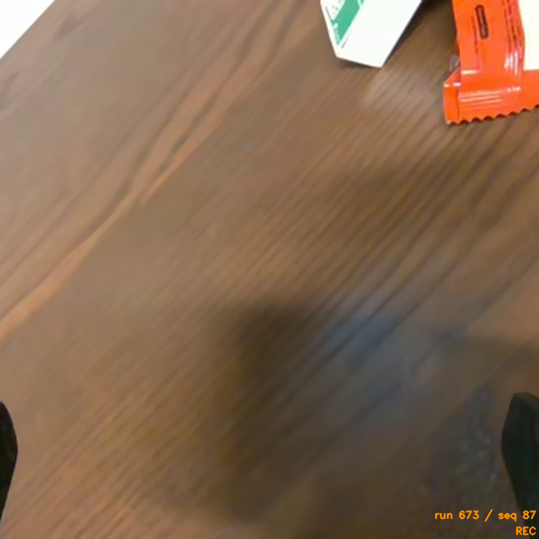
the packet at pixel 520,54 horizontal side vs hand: Right
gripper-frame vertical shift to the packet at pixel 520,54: Up by 2.7 inches
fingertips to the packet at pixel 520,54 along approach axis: 4.3 inches
